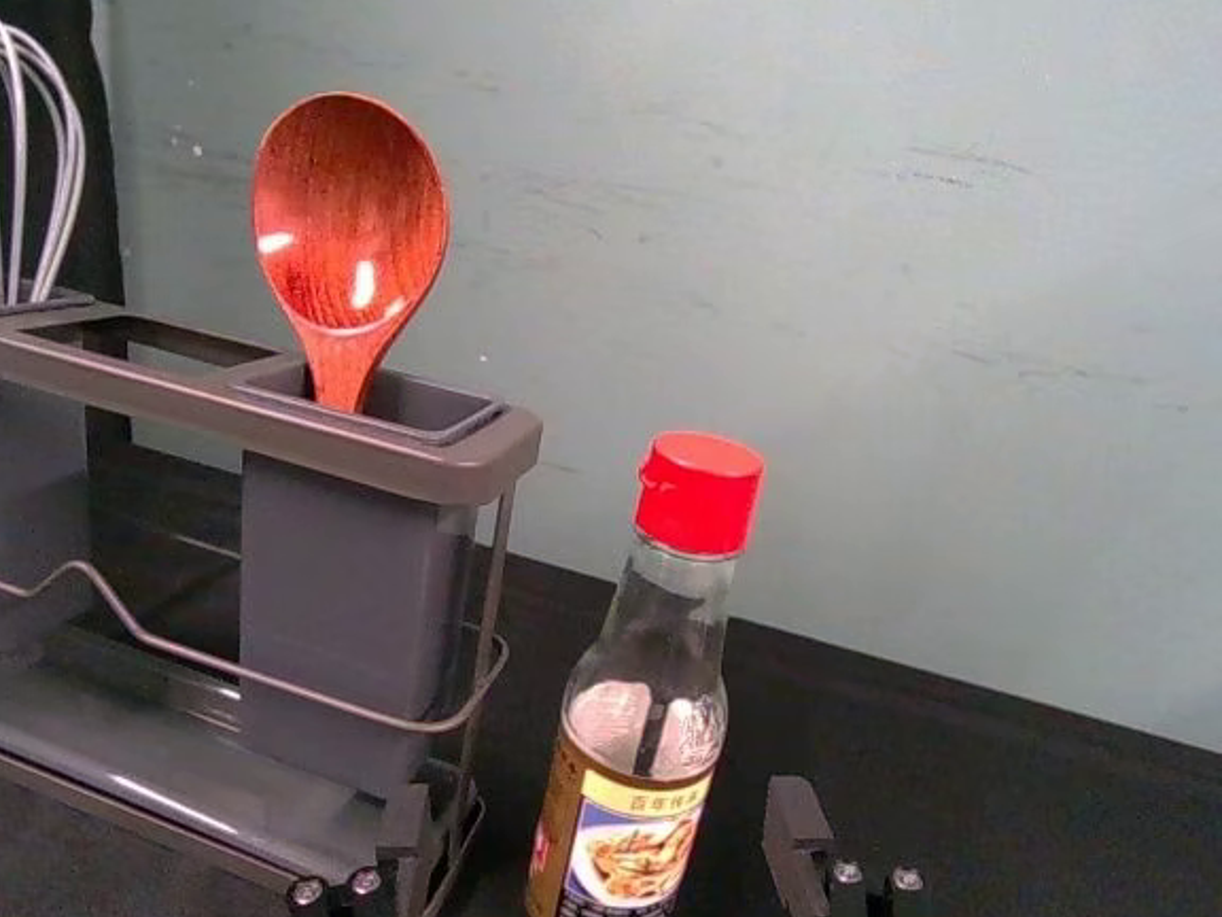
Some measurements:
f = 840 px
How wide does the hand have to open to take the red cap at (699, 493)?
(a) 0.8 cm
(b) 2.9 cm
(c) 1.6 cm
(b)
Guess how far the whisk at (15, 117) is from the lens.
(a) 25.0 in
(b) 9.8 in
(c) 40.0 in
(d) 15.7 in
(b)
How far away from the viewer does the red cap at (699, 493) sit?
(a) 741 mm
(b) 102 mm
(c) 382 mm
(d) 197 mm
(d)
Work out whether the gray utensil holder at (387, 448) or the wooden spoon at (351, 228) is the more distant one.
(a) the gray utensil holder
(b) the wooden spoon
(b)
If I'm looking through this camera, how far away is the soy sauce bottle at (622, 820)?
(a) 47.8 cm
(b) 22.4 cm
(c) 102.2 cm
(b)
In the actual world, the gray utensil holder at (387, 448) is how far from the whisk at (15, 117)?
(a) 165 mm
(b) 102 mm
(a)
